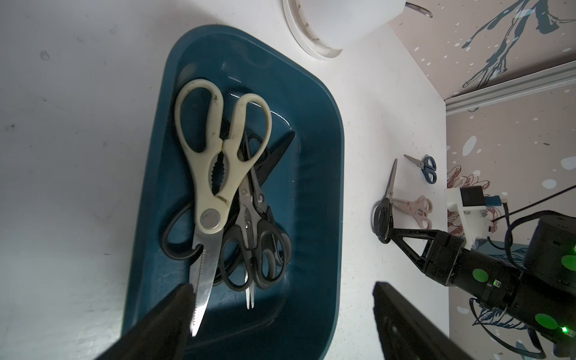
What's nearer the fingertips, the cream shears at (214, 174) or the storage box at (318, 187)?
the cream shears
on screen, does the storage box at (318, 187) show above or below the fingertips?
above
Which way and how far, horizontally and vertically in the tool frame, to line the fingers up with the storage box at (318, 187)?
3.6 cm right; 2.2 cm down
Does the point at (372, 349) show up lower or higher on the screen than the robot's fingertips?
lower
